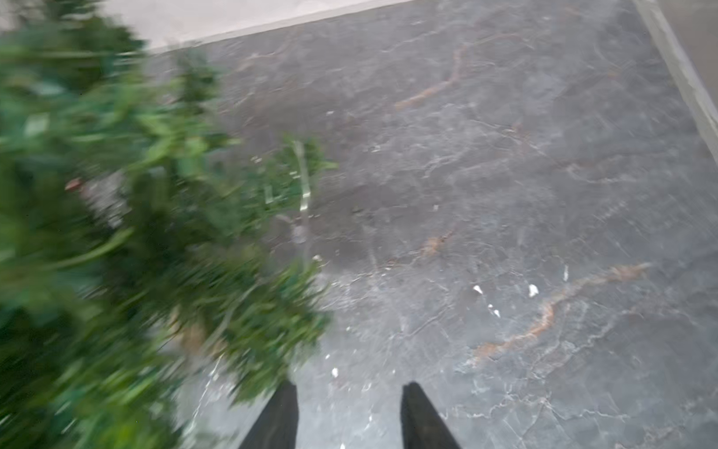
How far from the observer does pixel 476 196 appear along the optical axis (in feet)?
1.031

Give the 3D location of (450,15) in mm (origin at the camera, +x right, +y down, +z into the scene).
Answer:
(124, -265, 407)

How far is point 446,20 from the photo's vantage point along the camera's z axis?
0.405 metres

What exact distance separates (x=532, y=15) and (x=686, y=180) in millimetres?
250

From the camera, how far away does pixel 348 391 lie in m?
0.267

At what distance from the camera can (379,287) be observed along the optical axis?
0.968ft

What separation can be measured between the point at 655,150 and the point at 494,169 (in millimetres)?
157

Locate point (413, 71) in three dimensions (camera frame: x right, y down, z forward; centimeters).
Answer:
(6.9, -18.3, 38.2)

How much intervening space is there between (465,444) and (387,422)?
0.065 meters

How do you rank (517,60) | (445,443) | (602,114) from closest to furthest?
(445,443) → (602,114) → (517,60)

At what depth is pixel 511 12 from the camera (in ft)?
1.293

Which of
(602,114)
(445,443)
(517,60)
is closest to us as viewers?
(445,443)

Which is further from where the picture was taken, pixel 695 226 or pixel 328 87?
pixel 328 87

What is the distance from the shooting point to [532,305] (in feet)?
0.896

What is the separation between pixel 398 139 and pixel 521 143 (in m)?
0.134

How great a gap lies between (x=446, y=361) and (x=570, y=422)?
3.97 inches

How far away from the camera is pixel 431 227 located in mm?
309

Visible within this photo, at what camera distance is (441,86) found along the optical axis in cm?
36.8

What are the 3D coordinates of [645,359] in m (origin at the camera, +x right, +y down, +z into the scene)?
(0.237, 0.104, 0.250)

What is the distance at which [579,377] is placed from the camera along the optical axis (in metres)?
0.251

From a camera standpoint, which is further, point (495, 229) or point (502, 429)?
point (495, 229)

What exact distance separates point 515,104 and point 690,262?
8.33 inches

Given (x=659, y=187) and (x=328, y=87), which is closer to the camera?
(x=659, y=187)
